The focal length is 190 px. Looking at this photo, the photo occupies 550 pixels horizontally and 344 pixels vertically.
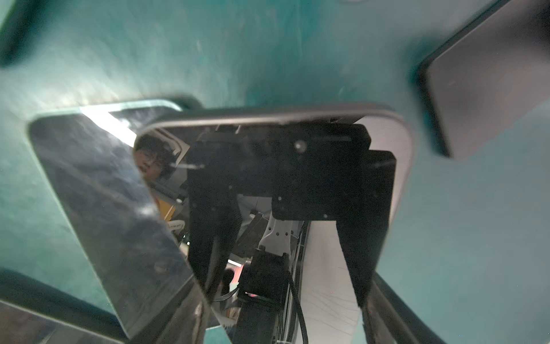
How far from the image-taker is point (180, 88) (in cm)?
10.0

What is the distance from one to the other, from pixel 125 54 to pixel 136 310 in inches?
5.75

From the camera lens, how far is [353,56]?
109 millimetres

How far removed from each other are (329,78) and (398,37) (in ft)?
0.148

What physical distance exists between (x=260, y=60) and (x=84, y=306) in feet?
0.599

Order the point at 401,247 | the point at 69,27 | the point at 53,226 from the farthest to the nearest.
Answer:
1. the point at 401,247
2. the point at 53,226
3. the point at 69,27

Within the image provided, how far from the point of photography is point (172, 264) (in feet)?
0.406

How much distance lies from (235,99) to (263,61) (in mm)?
24

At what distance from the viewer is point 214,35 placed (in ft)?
0.313

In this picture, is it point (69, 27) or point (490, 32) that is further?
point (490, 32)

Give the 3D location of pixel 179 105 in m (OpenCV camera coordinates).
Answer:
(-0.054, -0.030, 0.102)

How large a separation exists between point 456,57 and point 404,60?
0.031 metres

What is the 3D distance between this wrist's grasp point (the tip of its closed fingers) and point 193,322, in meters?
0.041

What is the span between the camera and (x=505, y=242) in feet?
0.589

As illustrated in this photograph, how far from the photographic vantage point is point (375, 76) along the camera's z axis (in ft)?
0.376

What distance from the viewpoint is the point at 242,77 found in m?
0.103

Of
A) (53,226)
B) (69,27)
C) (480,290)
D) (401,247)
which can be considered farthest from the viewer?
(480,290)

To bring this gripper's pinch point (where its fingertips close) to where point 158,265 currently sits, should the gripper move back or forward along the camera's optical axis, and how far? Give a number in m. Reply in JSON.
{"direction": "forward", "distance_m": 0.029}

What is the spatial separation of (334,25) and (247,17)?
46 millimetres

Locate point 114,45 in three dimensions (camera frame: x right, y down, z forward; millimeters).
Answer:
(-79, -53, 90)

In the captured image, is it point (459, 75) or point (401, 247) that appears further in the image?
point (401, 247)

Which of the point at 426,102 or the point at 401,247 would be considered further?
the point at 401,247

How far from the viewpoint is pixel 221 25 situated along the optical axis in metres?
0.095

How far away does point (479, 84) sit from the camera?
0.121 m

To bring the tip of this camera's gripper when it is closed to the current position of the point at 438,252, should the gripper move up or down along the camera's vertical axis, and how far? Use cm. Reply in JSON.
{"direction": "down", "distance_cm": 2.0}

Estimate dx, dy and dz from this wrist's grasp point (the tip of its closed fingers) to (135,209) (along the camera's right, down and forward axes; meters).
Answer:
(-0.084, -0.027, 0.017)

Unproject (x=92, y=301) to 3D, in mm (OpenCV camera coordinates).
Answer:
(-124, 82, 126)
